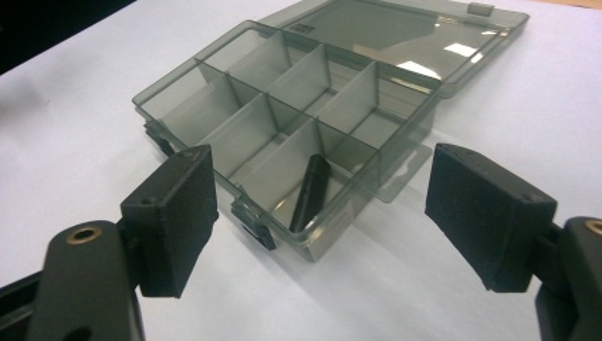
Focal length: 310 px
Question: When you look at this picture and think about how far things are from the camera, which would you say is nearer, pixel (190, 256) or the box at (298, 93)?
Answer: pixel (190, 256)

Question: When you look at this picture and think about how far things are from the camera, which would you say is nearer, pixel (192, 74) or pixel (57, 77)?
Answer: pixel (192, 74)

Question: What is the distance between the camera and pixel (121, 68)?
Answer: about 14.8 inches

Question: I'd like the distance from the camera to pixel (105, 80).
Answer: about 14.4 inches

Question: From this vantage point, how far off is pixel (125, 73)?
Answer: about 14.4 inches

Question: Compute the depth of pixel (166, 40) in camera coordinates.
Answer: about 15.6 inches

